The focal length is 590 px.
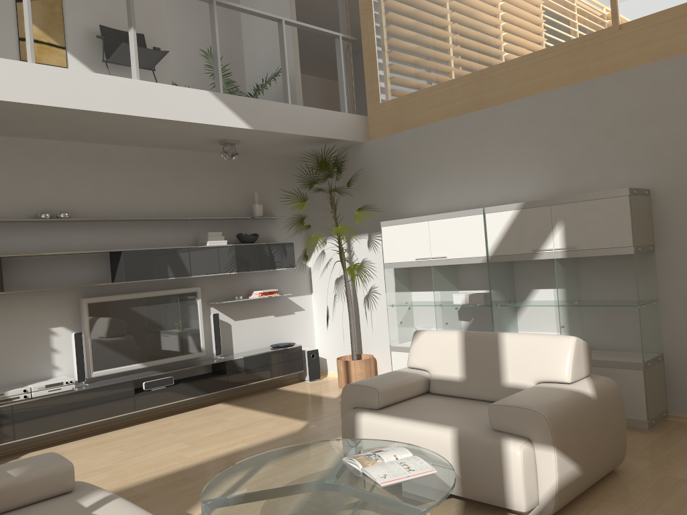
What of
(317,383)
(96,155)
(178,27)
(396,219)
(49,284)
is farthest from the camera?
(178,27)

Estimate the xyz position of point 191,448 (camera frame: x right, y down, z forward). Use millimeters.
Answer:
(-1209, 1524, 4733)

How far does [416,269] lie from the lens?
6.21 meters

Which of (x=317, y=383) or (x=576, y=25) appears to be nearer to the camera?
(x=576, y=25)

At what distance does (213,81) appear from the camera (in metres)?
7.91

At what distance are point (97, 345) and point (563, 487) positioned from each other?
13.8 feet

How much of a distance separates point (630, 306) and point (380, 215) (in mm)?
2754

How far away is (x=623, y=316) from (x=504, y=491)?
233 centimetres

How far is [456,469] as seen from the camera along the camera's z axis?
10.5 feet

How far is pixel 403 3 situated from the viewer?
6272 millimetres

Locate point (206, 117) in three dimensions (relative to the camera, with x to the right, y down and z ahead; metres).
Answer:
(-1.21, -1.25, 5.28)

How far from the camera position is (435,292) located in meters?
5.57

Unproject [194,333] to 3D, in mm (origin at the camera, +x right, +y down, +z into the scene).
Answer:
(-1546, 792, 6191)

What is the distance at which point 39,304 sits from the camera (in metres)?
5.26

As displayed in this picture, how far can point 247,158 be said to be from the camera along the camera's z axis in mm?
6883

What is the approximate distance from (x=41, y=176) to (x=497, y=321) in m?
4.24

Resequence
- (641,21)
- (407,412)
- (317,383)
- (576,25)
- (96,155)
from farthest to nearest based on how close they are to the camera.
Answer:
(317,383) > (96,155) > (576,25) > (641,21) > (407,412)

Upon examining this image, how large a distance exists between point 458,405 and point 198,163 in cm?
403

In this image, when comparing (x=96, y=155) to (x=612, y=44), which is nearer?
(x=612, y=44)

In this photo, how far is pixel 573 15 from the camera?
4.98 metres

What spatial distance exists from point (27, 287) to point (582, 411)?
4544mm

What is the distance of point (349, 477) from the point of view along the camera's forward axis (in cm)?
283

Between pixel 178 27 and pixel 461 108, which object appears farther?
pixel 178 27
